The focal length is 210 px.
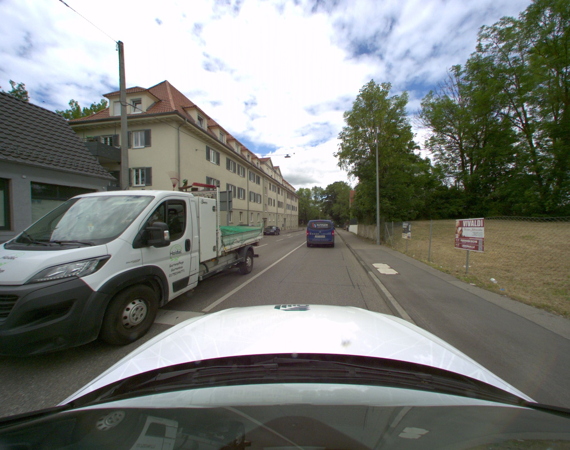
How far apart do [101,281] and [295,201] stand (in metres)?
66.3

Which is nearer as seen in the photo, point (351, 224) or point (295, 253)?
point (295, 253)

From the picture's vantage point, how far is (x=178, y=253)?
3631mm

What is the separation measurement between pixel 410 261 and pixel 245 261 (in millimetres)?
6035

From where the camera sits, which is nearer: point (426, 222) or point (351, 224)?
point (426, 222)

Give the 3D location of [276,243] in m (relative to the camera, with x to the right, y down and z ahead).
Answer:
(-1.09, 1.60, 17.93)

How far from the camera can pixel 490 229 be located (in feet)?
40.1

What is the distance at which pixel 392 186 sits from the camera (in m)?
15.9

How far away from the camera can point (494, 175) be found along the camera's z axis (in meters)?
18.9

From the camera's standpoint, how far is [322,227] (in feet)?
44.6

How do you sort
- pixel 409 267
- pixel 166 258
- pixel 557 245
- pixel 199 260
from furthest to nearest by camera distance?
pixel 557 245 > pixel 409 267 > pixel 199 260 > pixel 166 258

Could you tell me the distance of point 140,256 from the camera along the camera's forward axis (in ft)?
9.57

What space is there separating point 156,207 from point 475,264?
29.9 feet

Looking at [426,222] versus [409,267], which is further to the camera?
[426,222]

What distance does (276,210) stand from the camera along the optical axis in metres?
45.0

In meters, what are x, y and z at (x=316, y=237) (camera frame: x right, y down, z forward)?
(1.75, 0.85, 13.55)

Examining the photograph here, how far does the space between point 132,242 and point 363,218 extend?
22224mm

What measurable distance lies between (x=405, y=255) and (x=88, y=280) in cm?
1004

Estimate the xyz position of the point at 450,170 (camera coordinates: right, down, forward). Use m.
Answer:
(17.92, -5.80, 23.62)

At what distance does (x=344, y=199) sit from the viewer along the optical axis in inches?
2418

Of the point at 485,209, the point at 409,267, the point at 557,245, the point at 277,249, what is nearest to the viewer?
the point at 409,267

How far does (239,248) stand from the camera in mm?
6840

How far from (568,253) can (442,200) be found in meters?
16.2
